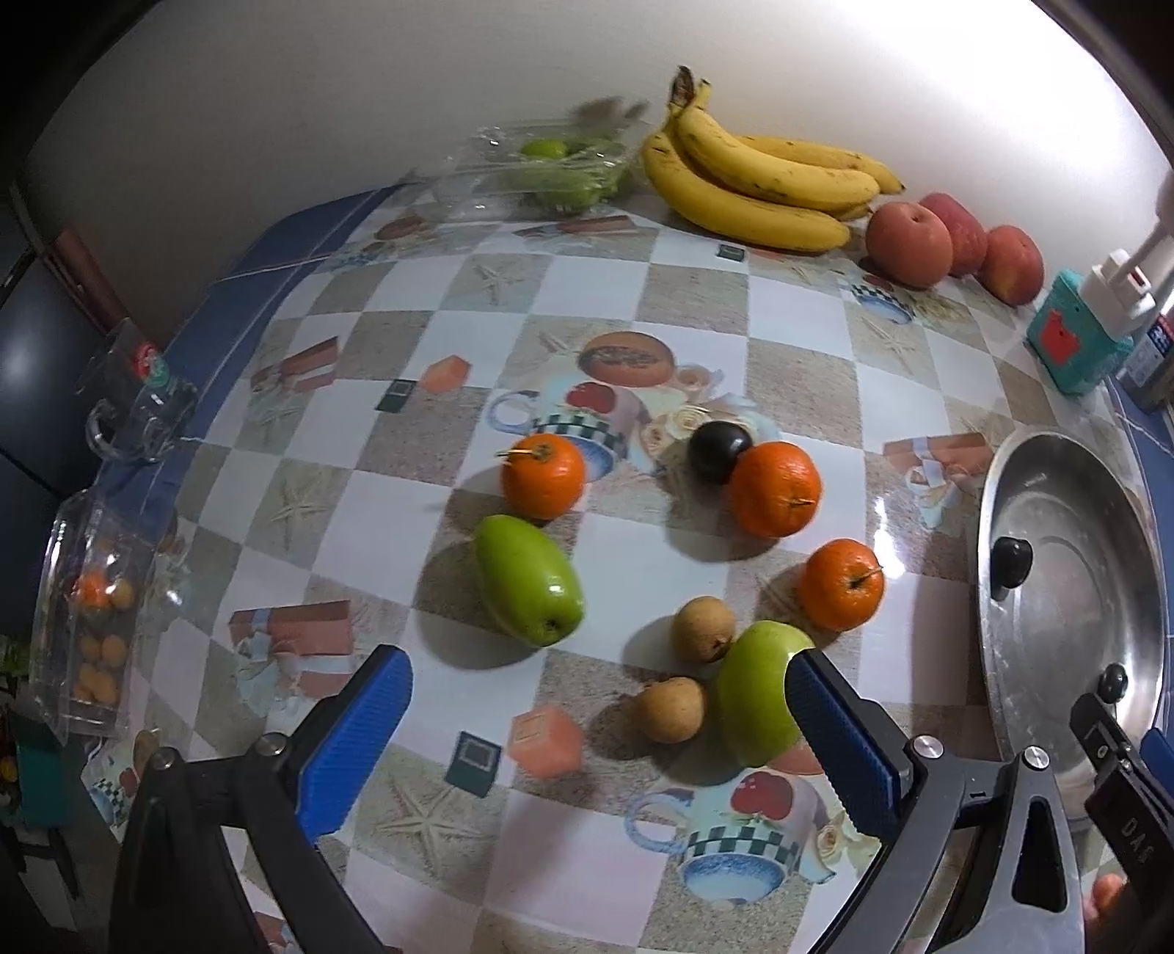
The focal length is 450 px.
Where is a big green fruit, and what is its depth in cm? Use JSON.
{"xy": [532, 591], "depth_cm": 15.6}
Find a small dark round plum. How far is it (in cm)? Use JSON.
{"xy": [715, 445], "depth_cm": 18.7}
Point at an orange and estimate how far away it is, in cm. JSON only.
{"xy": [776, 488], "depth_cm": 16.2}
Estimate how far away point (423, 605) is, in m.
0.190
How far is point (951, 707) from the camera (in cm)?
14.6
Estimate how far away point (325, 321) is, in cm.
28.1
